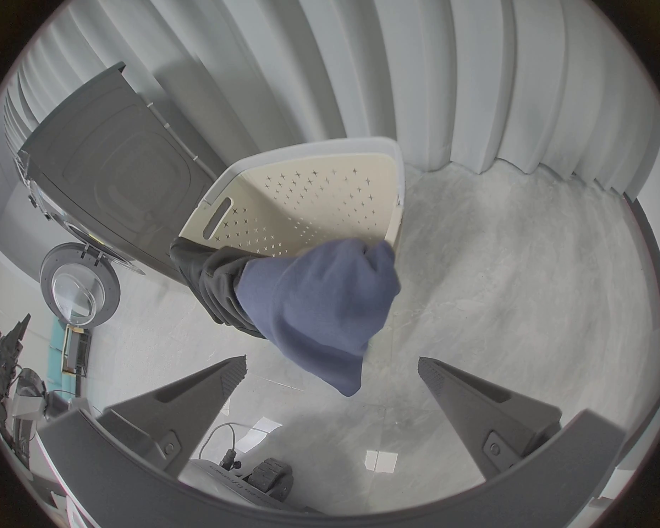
the camera and the blue garment @ [319, 299] more than 260 millimeters apart? Return a boolean. false
Compare the depth of pixel [238, 127] and pixel [264, 307]; which is closer to the camera? Tell me briefly. Pixel [264, 307] is closer to the camera.
How far is pixel [183, 327] from where the picture was taken? Tell me briefly. Around 668 millimeters.
Work out how far pixel [252, 312] is from the camera's viewpoint. Tell me briefly. Maybe 165 millimeters.
Distance of pixel [422, 125] from the lens? Tell me briefly. 480 millimeters or so.
Does the camera see pixel [491, 214] from a shorter distance than pixel [168, 325]? Return a boolean. true
Estimate how far pixel [491, 214] lies from the blue garment @ [319, 299] in the physical scene. Tell me briefly. I get 673 millimeters.
